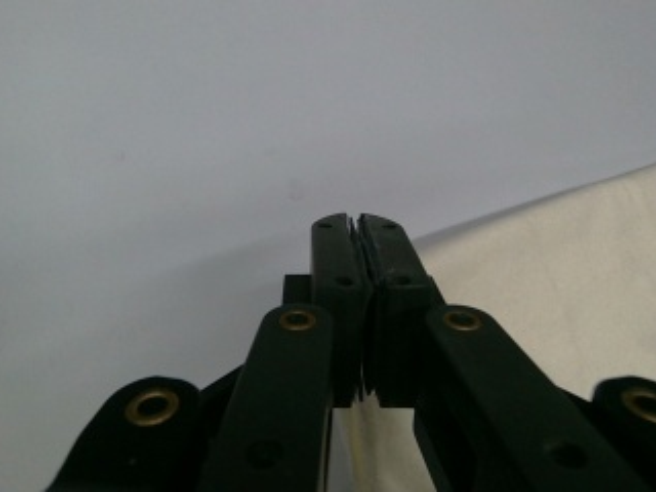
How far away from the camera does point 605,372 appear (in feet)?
0.491

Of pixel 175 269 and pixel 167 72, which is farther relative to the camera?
pixel 167 72

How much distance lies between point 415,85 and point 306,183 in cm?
7.2

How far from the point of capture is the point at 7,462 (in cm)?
11.4

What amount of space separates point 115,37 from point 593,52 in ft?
0.733

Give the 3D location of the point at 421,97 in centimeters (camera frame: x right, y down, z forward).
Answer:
(4.0, -6.4, 19.1)

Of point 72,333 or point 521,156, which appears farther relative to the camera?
point 521,156

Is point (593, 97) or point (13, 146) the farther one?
point (593, 97)

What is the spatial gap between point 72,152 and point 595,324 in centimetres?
19.4

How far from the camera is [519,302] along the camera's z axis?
156 millimetres

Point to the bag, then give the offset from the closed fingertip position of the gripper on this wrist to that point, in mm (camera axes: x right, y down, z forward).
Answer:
(607, 288), offset (95, 13, 52)

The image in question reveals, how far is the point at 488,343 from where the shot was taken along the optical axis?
7.1cm

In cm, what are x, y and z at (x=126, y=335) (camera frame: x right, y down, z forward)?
(-6.0, 2.7, 13.2)

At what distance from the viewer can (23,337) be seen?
12.7cm

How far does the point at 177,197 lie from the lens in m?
0.154

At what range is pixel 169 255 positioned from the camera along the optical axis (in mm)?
145

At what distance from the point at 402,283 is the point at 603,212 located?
134mm

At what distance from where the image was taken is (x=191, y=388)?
0.064 metres
